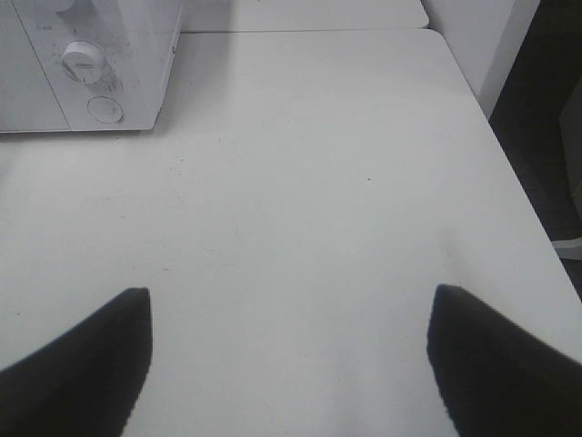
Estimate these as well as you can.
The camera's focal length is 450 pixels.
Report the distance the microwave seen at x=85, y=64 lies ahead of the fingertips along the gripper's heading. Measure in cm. 35.6 centimeters more.
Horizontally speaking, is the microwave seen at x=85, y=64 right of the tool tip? no
